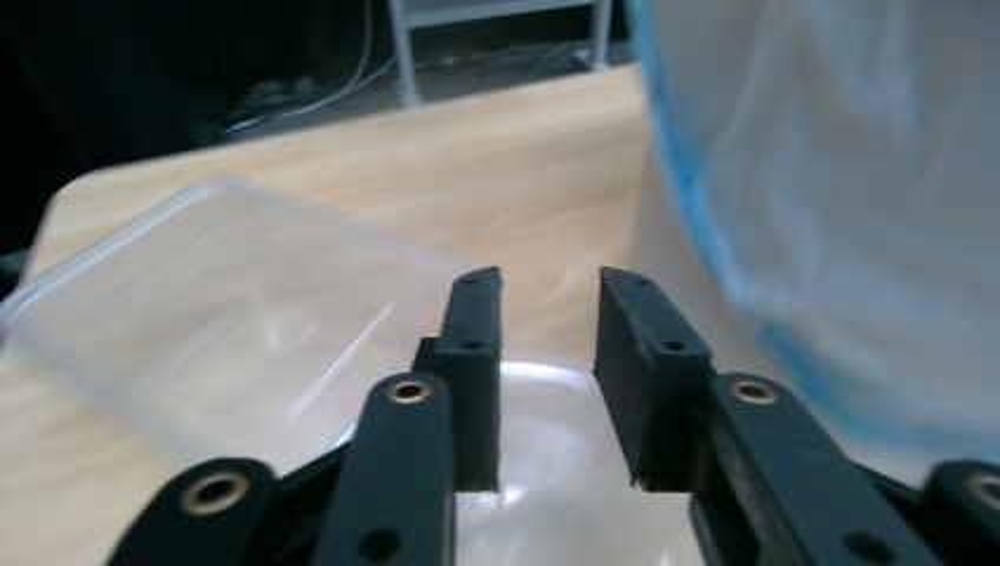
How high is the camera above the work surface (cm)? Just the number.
21.2
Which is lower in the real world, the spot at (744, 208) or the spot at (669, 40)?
spot at (744, 208)
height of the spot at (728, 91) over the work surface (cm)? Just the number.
13.6
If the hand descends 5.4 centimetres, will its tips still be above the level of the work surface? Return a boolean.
true
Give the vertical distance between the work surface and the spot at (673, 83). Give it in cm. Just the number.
13.1
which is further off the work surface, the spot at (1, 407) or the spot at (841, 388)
spot at (841, 388)
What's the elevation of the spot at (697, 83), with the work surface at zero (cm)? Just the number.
13.5
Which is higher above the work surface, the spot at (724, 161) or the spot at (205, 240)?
spot at (724, 161)
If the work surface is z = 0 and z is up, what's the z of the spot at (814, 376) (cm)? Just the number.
6.9
